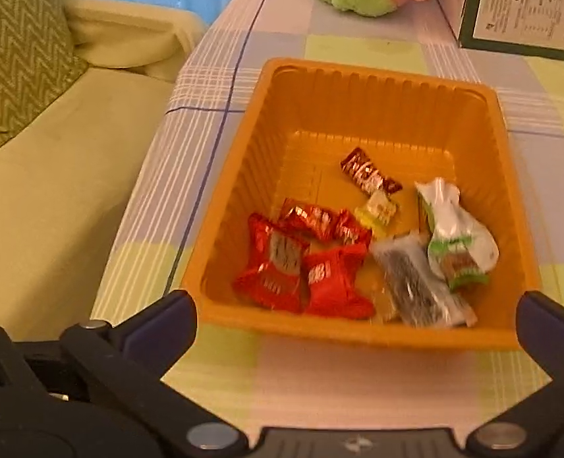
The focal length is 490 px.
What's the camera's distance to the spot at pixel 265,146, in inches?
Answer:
15.7 inches
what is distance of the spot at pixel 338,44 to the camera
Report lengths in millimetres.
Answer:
581 millimetres
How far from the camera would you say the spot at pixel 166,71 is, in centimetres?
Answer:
113.8 centimetres
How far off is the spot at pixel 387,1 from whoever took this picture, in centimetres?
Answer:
60.0 centimetres
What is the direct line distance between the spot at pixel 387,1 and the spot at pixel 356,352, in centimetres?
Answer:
48.7 centimetres
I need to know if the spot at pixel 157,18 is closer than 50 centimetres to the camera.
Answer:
nope
